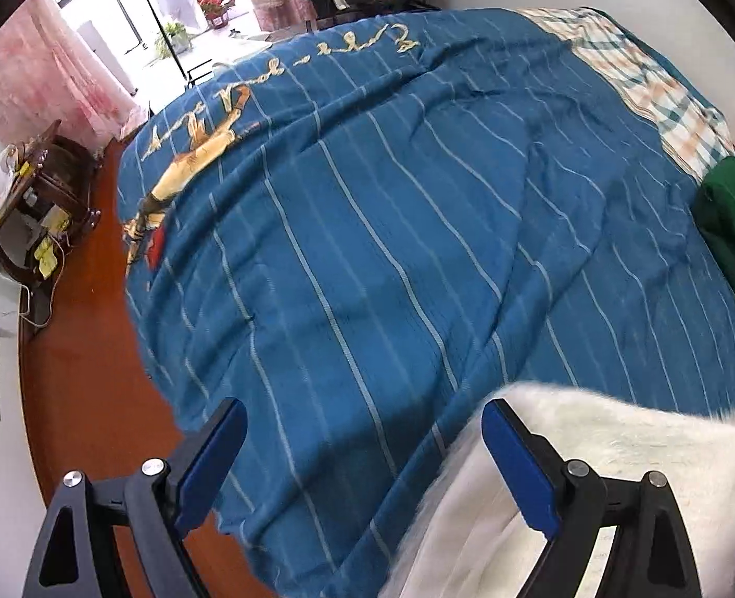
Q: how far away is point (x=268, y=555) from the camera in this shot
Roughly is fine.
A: About 19 centimeters
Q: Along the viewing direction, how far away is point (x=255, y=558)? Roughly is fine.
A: About 19 centimeters
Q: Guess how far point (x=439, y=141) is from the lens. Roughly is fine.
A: About 31 centimeters
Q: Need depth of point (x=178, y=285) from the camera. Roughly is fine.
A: About 27 centimeters
